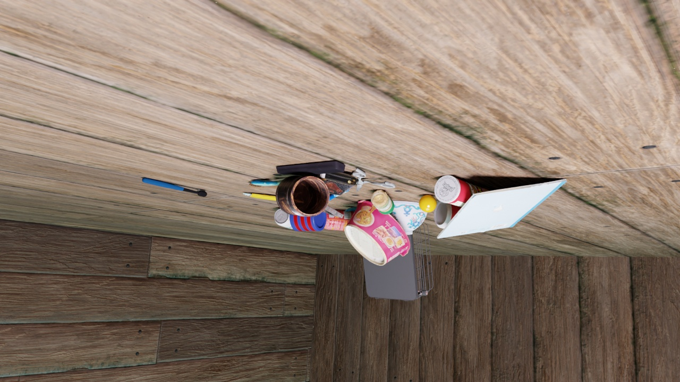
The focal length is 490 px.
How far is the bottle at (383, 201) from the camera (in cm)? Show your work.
Edges: (373, 192), (392, 211)
Actual size across the line of sight ≈ 6.3 cm
Size in the image = sqrt((392 - 373)^2 + (211 - 192)^2) = 27 px
Depth = focal length * actual size / size in the image = 490 * 6.3 / 27 = 114.3 cm
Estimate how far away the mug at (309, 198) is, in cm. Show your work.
Edges: (275, 196), (329, 196)
Actual size across the line of sight ≈ 10.4 cm
Size in the image = 329 - 275 = 54 px
Depth = focal length * actual size / size in the image = 490 * 10.4 / 54 = 94.4 cm
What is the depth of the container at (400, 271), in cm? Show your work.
Edges: (422, 223), (422, 296)
Actual size across the line of sight ≈ 21.3 cm
Size in the image = 296 - 223 = 73 px
Depth = focal length * actual size / size in the image = 490 * 21.3 / 73 = 143.0 cm
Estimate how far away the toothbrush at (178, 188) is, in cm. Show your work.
Edges: (141, 178), (207, 194)
Actual size across the line of sight ≈ 16.0 cm
Size in the image = sqrt((207 - 141)^2 + (194 - 178)^2) = 68 px
Depth = focal length * actual size / size in the image = 490 * 16.0 / 68 = 115.3 cm
